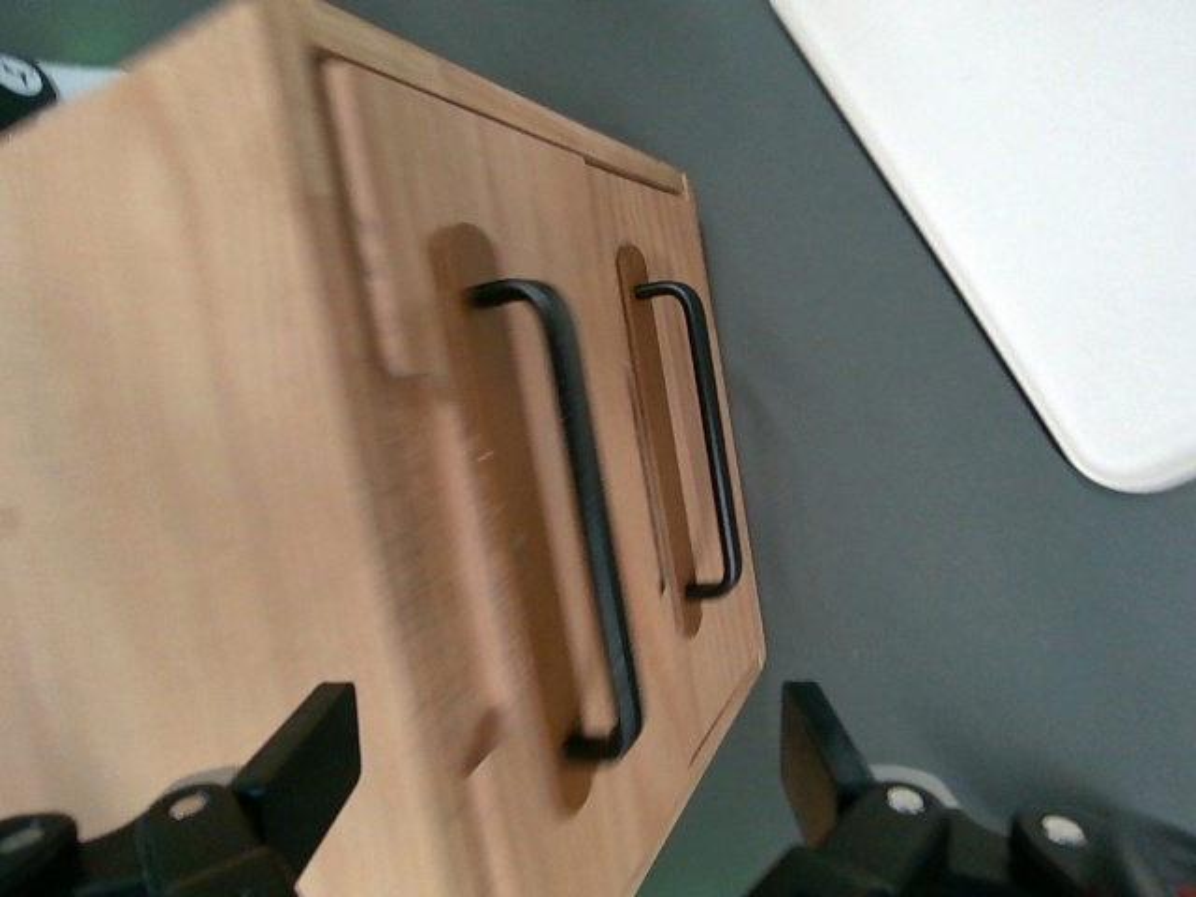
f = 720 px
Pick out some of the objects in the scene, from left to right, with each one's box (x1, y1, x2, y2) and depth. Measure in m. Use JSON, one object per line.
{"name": "wooden cabinet", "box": [0, 0, 762, 895], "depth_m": 0.187}
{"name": "white board", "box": [772, 0, 1196, 491], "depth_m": 0.382}

